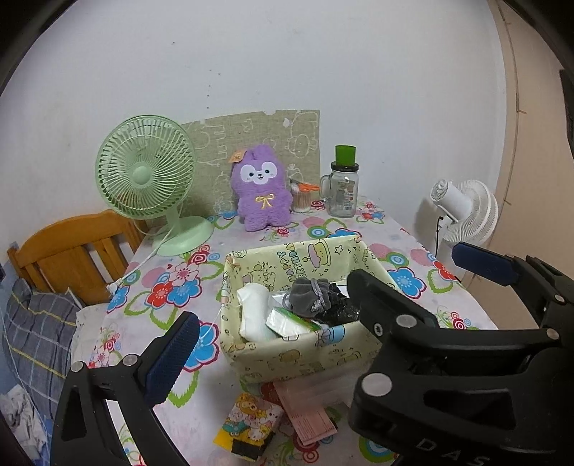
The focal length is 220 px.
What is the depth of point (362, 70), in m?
0.462
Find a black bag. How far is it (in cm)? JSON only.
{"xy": [337, 310], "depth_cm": 27.2}
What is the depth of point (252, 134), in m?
0.531
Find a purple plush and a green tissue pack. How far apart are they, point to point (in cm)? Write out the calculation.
Purple plush: at (262, 194), depth ≈ 50.7 cm
Green tissue pack: at (291, 323), depth ≈ 22.9 cm
Offset across the image ≈ 22.1 cm
Depth offset = 50.7 - 22.9 = 27.8 cm
Straight-line distance = √(offset across the image² + depth offset²) = √(22.1² + 27.8²) = 35.5 cm
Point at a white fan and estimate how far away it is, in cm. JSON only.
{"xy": [466, 212], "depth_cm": 58.4}
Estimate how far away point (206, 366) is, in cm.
25.4
